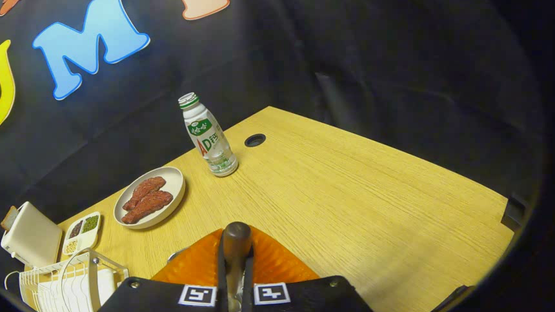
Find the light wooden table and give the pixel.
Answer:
(368, 208)

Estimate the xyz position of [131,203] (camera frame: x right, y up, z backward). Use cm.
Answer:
(-31.9, -12.9, -38.2)

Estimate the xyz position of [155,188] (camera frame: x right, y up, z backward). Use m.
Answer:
(-0.273, -0.090, -0.420)

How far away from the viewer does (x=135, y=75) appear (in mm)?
454

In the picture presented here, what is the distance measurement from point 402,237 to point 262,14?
0.79 metres

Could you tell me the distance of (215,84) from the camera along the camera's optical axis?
0.60 metres

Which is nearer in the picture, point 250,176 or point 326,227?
point 326,227

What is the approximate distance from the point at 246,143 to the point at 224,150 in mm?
137

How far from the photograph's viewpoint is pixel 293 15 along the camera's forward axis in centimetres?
60.9

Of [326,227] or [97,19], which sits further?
[97,19]

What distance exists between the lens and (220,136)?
0.38 m

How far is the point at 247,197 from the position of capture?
35.1 centimetres

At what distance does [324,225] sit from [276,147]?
0.835 feet

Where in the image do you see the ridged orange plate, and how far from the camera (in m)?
[201, 263], 0.092 m

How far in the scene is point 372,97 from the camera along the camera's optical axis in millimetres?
654

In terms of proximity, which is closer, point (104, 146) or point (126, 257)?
point (126, 257)

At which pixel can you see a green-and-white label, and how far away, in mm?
[208, 135], 356 mm

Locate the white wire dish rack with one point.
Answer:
(68, 290)

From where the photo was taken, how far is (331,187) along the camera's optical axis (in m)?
0.32

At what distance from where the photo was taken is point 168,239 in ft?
0.97

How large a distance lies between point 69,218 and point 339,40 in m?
1.12

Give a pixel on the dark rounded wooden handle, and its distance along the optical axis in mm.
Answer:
(236, 241), 98 mm
